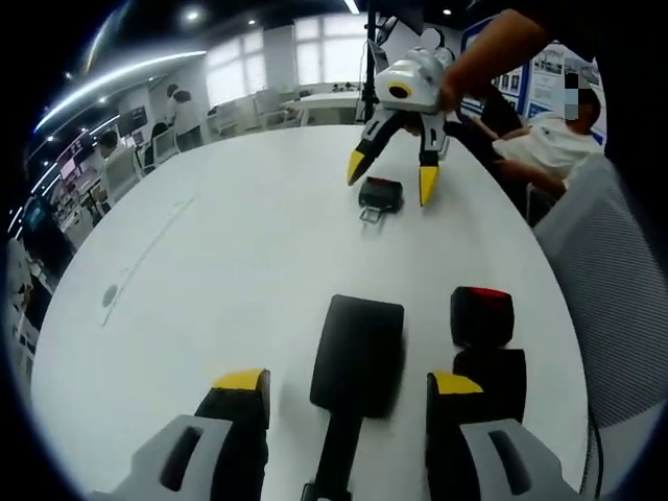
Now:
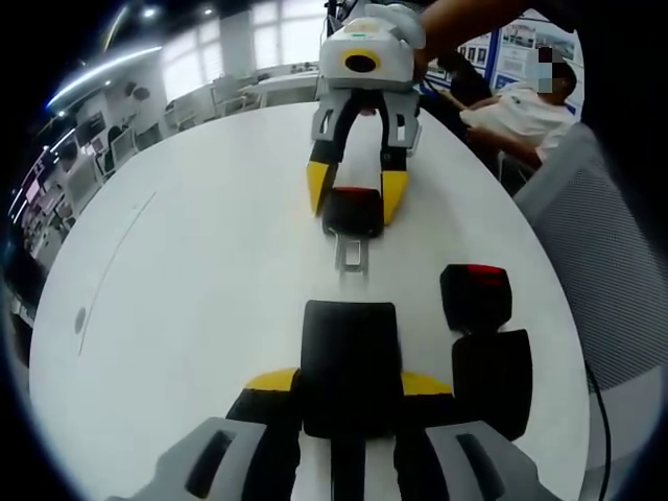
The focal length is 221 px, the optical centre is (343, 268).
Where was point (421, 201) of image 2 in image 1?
[443, 228]
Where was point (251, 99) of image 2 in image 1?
[292, 114]
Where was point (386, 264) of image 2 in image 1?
[404, 282]
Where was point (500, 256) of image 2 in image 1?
[512, 284]
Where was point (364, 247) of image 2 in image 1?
moved
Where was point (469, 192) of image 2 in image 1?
[490, 222]
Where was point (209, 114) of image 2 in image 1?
[250, 124]
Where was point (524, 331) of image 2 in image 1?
[521, 351]
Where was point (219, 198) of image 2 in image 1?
[259, 207]
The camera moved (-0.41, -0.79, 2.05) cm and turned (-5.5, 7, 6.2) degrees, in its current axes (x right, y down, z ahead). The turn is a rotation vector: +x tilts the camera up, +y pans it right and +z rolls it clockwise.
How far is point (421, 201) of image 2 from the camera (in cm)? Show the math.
Match in image 1: (443, 228)
Lens distortion: too large to triangulate
Depth ≈ 22.2 cm
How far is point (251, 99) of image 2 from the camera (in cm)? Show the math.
Match in image 1: (292, 114)
Lens distortion: too large to triangulate
Depth ≈ 172.4 cm
